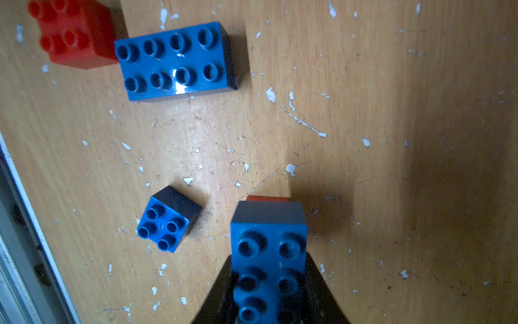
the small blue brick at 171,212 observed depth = 13 centimetres
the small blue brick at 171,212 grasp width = 3 centimetres
